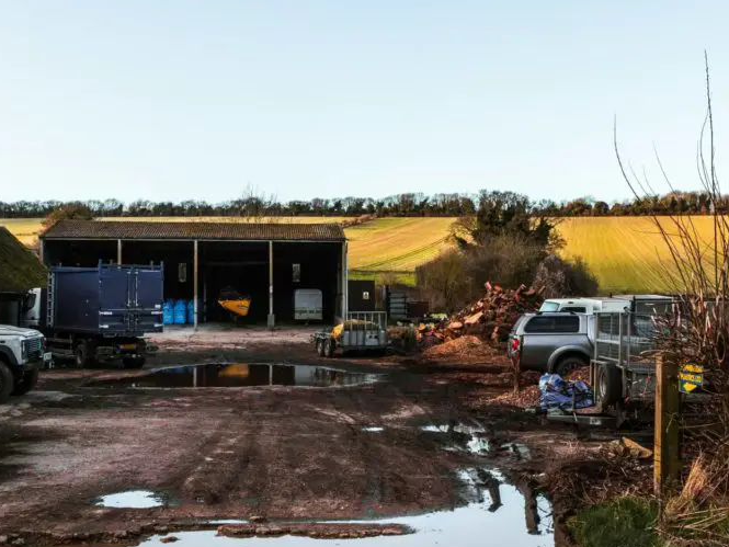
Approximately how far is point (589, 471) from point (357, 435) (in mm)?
4615

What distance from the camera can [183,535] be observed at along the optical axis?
8.41 metres

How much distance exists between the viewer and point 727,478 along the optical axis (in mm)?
7855

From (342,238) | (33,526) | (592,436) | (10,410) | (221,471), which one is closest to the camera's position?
(33,526)

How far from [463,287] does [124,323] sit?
24.4 meters

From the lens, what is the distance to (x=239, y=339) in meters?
39.1

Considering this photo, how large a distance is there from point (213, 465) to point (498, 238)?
38.7 meters

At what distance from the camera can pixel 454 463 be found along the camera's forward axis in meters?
12.0

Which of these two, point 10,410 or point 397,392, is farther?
point 397,392

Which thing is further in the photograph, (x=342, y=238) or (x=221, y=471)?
(x=342, y=238)

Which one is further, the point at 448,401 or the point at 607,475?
the point at 448,401

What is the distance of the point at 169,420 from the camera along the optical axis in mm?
15545

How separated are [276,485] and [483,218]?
42.8 metres

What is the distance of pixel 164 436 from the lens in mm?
13735

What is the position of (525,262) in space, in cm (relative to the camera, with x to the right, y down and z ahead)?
(822, -56, 4621)

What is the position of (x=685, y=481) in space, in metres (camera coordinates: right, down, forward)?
(2.97, 1.92, 8.35)

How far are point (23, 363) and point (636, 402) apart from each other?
1154 centimetres

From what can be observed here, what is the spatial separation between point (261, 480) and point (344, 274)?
3476cm

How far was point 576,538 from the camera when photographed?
8.18m

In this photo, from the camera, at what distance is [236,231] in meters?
47.1

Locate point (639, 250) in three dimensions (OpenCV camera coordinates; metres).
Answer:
(18.40, -1.53, 60.45)

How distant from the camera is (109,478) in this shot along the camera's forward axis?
10.7 m

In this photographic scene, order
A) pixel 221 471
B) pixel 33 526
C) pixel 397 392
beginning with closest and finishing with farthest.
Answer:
pixel 33 526 → pixel 221 471 → pixel 397 392
